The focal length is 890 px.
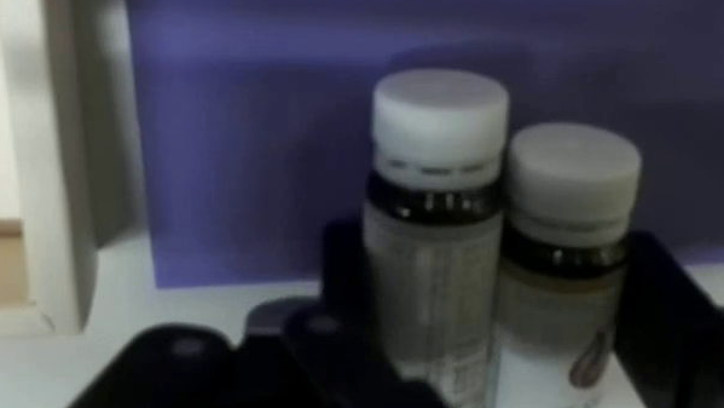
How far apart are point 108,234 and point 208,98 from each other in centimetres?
3.3

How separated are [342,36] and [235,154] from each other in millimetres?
29

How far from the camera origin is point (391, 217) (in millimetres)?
150

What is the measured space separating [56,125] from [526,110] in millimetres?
84

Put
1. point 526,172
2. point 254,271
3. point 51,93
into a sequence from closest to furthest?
point 51,93
point 526,172
point 254,271

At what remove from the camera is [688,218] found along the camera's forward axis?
183 mm

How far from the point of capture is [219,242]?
16.9 cm

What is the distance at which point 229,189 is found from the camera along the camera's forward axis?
164mm

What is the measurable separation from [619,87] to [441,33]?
0.037 metres

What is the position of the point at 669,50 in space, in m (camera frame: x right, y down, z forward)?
(0.056, -0.028, 0.165)

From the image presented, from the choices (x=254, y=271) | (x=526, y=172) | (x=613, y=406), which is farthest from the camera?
(x=613, y=406)

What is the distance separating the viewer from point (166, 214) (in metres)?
0.164

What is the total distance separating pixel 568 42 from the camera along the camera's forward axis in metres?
0.161

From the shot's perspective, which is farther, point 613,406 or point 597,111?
point 613,406

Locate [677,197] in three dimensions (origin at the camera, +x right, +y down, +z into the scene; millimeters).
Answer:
(63, -1, 180)

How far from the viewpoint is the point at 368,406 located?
99 mm

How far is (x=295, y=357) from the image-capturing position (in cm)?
11.7

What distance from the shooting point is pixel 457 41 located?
0.158 meters

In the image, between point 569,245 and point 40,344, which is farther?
point 40,344

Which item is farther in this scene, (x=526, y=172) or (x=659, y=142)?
(x=659, y=142)

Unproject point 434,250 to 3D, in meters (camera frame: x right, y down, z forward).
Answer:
(0.012, 0.008, 0.149)

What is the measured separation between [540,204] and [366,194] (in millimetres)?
29

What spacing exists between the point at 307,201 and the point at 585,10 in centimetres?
6.1
